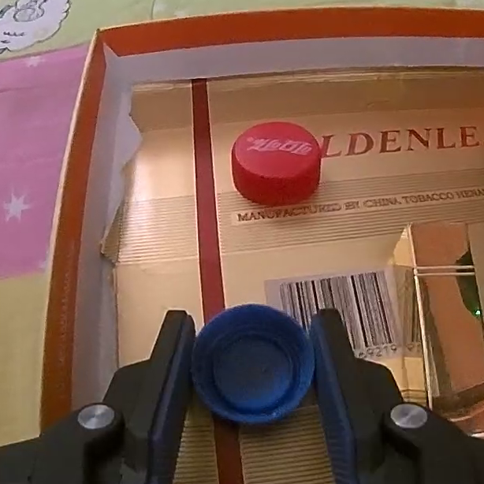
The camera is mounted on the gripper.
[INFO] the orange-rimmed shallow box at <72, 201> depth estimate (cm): 13
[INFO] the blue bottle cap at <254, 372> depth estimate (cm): 11
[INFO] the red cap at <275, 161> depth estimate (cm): 15
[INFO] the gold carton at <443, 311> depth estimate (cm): 11
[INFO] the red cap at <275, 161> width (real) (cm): 3
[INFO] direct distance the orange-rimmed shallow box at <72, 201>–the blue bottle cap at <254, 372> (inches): 3
